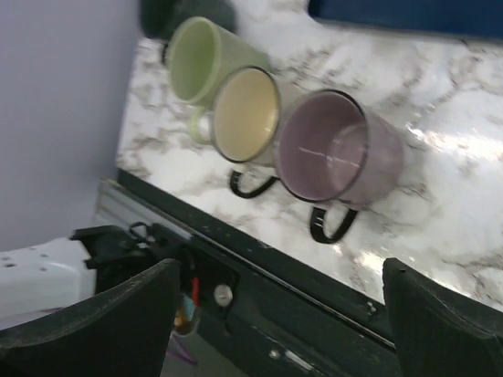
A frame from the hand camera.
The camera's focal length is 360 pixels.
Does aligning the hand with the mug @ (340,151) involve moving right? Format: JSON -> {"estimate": true}
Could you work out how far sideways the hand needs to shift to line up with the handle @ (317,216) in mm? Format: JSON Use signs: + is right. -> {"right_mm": 25}
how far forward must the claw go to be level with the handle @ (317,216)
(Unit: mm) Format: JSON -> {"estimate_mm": 111}
